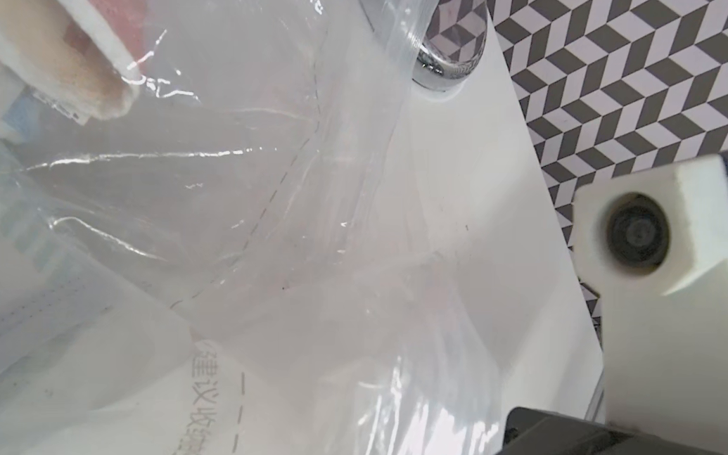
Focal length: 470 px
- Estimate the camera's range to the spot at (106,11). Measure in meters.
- About 0.167 meters
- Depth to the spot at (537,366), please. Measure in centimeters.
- About 47.5 centimeters
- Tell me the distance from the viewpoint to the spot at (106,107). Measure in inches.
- About 6.7 inches
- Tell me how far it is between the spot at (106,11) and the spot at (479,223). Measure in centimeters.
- About 35.2 centimeters
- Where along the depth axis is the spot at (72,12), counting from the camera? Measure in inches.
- About 6.0 inches
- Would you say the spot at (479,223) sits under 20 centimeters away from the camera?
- Nope
